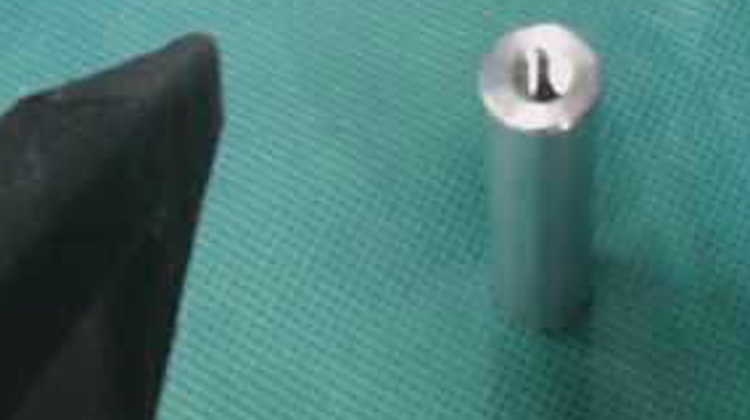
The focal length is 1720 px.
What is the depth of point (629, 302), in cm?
20.1
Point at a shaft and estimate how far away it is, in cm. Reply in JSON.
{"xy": [540, 186], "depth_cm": 16.9}
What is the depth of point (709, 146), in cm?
21.2
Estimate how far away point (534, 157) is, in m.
0.164
